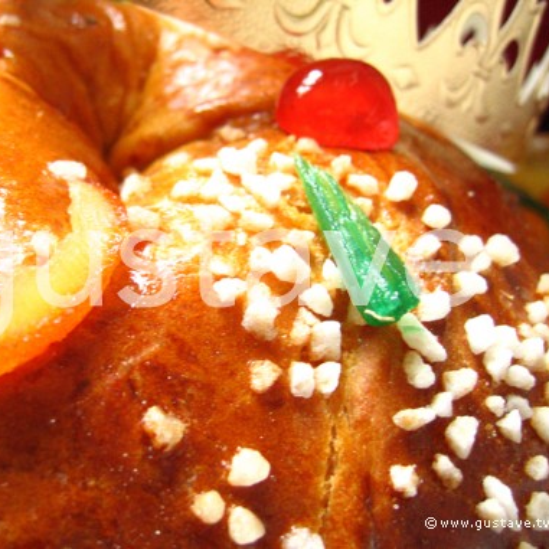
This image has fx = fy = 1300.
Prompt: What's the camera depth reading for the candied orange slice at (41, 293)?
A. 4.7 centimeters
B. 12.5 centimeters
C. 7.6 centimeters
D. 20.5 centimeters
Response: D. 20.5 centimeters

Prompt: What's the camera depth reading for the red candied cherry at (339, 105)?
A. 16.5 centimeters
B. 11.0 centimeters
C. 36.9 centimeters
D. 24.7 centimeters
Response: D. 24.7 centimeters

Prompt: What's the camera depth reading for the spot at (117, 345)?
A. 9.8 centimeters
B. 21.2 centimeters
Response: B. 21.2 centimeters

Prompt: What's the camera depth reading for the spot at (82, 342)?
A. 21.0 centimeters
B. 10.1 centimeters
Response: A. 21.0 centimeters

